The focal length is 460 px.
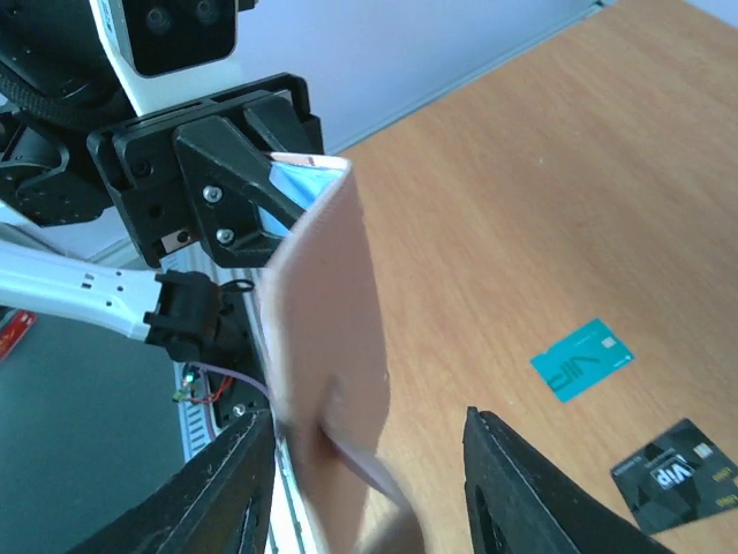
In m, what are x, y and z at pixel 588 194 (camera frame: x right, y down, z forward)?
(0.269, -0.095, 0.543)

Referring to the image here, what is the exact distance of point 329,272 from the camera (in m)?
0.13

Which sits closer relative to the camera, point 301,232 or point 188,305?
point 301,232

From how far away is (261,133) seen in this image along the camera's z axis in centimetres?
18.0

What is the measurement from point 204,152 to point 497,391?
395mm

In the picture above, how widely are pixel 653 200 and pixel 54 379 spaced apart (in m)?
0.85

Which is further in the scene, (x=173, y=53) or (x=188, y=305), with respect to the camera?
(x=188, y=305)

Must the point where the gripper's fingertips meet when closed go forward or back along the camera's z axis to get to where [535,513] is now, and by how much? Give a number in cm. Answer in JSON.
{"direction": "back", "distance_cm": 3.6}

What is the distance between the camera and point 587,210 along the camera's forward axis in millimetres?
533

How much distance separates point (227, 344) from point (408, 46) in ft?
1.70

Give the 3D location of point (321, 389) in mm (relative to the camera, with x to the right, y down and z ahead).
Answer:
(-13, 33, 128)

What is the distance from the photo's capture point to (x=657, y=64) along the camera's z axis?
23.70 inches

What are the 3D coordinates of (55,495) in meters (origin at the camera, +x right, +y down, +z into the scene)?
(-0.399, 0.286, 0.578)

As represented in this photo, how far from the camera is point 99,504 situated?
55.1cm

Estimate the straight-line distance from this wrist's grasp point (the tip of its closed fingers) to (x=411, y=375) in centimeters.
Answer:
42.2

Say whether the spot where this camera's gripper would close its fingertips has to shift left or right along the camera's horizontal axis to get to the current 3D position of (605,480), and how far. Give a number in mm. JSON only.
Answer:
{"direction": "right", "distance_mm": 214}

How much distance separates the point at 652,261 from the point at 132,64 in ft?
1.66

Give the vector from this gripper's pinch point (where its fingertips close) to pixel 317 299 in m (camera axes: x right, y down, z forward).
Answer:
(-0.014, -0.027, 0.028)

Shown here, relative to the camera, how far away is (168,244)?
8.28 inches

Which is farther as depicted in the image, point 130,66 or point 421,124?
point 421,124

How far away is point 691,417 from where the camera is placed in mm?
402

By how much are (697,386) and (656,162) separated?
26.9 cm

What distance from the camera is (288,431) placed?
0.11 meters

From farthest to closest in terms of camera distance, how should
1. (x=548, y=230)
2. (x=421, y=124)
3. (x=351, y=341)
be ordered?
(x=421, y=124) > (x=548, y=230) > (x=351, y=341)

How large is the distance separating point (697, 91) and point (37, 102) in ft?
2.25

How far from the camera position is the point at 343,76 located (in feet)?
2.29

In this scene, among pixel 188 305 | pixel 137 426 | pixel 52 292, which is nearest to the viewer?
pixel 52 292
